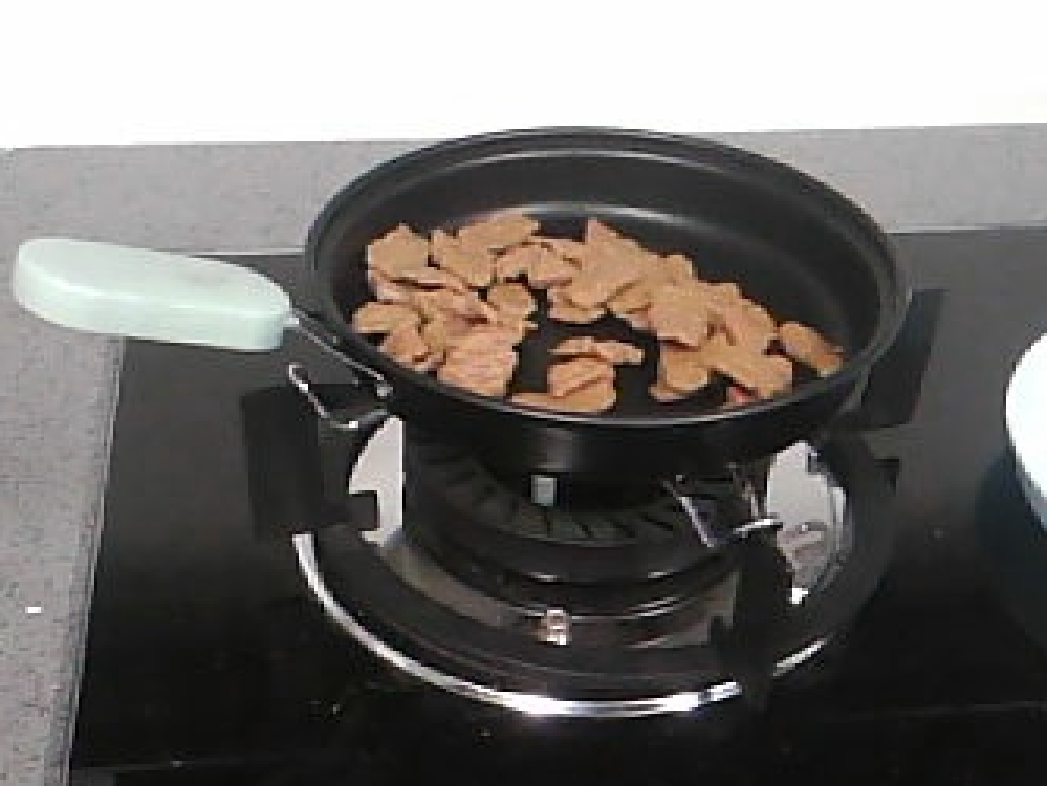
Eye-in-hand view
Measured from the camera, the closer of the pan @ column 756, row 224 and the pale-green handle is the pale-green handle.
Along its longest axis, the pale-green handle measures six centimetres.
